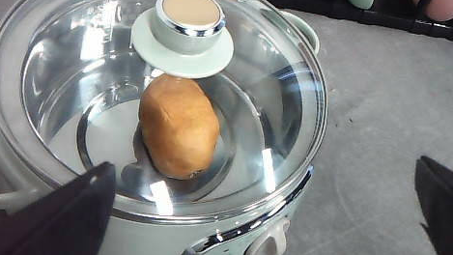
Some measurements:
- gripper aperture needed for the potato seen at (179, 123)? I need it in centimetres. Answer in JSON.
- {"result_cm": 6.1}
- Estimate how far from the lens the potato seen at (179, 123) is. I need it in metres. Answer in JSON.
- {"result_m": 0.340}
